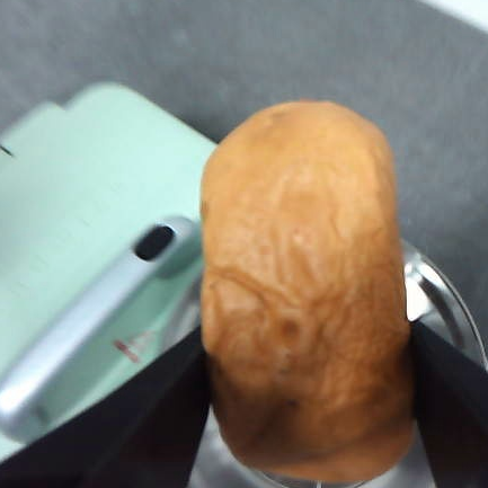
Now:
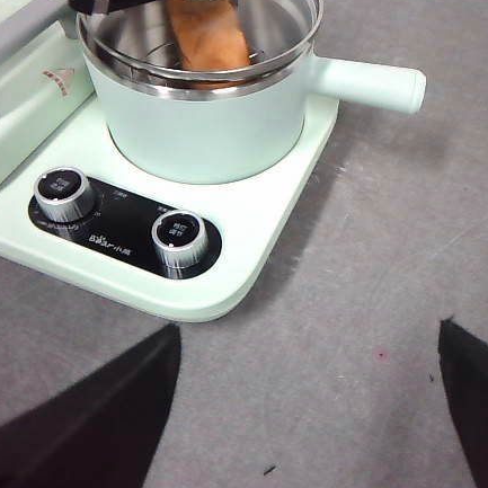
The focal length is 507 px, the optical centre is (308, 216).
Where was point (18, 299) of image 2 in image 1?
out of view
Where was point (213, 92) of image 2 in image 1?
out of view
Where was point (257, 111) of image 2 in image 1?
out of view
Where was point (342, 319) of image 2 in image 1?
out of view
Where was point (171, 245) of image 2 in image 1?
out of view
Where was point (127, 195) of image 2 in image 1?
out of view
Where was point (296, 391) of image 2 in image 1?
out of view
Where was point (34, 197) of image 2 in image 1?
out of view
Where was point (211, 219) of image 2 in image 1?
out of view
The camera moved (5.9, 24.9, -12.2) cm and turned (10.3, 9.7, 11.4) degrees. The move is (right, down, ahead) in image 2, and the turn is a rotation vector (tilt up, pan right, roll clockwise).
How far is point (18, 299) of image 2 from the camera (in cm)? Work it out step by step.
Same point in image 1: out of view, so can't triangulate
Depth by eye ≈ 36.0 cm
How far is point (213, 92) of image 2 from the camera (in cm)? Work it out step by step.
Same point in image 1: out of view, so can't triangulate
Depth by eye ≈ 29.9 cm
